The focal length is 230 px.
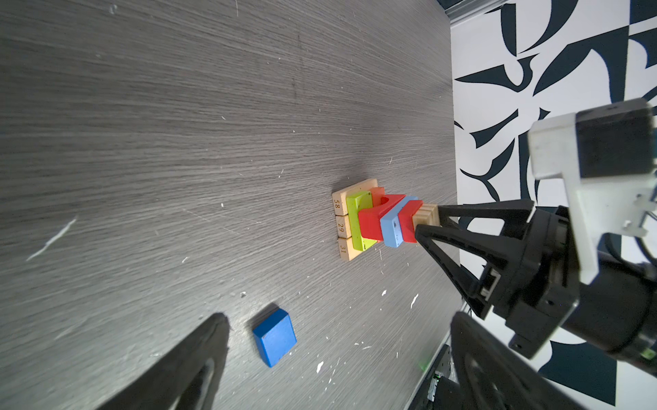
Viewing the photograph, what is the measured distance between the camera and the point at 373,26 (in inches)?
12.74

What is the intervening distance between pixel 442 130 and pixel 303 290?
0.469 m

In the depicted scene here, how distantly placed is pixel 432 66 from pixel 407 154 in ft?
0.711

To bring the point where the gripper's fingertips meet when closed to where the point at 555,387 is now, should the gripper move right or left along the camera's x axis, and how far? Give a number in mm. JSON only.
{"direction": "right", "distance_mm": 58}

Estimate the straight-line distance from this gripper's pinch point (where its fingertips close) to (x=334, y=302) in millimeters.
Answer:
184

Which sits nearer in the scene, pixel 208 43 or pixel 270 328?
pixel 208 43

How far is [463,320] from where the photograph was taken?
87mm

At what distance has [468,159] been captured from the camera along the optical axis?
2.092ft

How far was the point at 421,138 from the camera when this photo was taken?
444 millimetres

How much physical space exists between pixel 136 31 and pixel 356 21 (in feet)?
0.805

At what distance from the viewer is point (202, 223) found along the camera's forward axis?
0.165 meters

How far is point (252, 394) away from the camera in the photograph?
0.636 feet

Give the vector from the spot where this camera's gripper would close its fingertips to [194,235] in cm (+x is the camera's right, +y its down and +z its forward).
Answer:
(-10.0, -2.4, 6.8)

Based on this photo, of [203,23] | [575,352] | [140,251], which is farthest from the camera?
[575,352]

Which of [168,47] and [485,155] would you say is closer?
[168,47]

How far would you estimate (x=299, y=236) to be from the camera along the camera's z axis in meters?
0.229

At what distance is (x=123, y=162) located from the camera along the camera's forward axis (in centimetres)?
13.5

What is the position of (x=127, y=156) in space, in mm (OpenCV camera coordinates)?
(-125, -22, 137)

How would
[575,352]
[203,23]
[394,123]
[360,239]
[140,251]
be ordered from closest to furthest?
[140,251], [203,23], [360,239], [394,123], [575,352]

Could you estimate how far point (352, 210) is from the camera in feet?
0.843

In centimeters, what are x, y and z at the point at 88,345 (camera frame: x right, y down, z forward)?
(-13.5, 7.7, 12.5)

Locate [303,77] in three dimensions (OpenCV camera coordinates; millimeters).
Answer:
(-34, -112, 233)

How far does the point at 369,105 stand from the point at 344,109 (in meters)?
0.056

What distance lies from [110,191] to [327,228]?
178 mm

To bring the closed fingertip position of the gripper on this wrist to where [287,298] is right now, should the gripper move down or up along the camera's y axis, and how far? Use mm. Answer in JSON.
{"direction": "down", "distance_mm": 41}

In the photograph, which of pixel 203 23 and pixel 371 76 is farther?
pixel 371 76

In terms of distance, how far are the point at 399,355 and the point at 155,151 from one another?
42.1 centimetres
